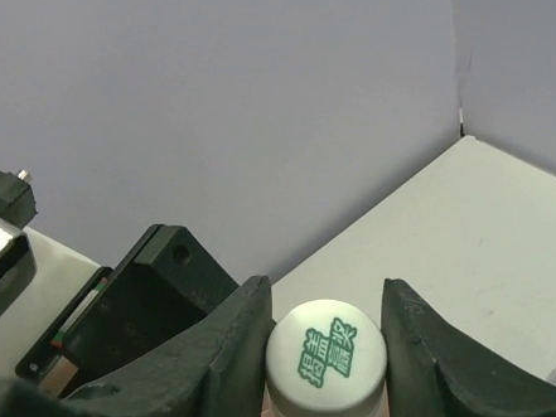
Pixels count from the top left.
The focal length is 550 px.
- closer to camera: the point at 40,335 or the point at 236,73?
- the point at 40,335
- Does the point at 100,299 lie beyond 10 centimeters of the camera?
- yes
- How far does the point at 460,362 sit from the point at 88,171 in cm? A rough figure will do.
- around 61 centimeters
- Seen from the camera, which is farther off, the point at 460,362 or the point at 88,171?
- the point at 88,171
